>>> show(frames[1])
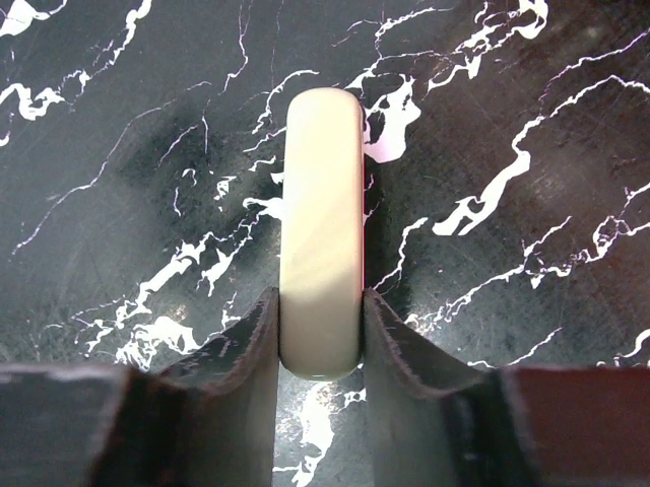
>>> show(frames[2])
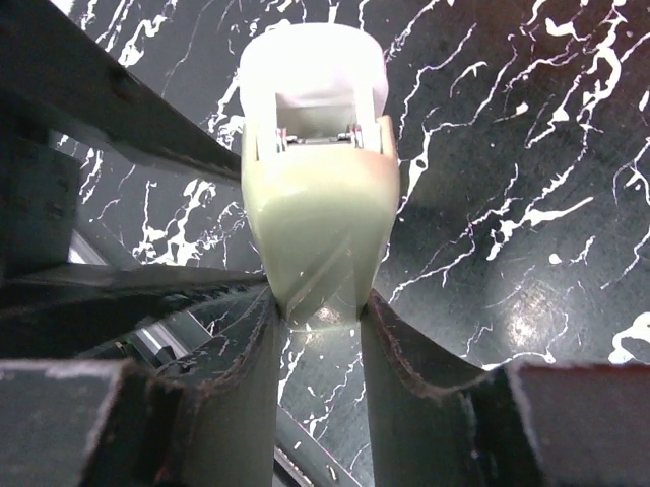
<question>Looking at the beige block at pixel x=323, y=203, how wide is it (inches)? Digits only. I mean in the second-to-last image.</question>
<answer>1.1</answer>
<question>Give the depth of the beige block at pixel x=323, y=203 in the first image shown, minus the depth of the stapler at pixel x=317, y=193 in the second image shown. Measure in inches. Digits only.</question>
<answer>2.7</answer>
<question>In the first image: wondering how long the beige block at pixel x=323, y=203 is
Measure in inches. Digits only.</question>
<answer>4.0</answer>
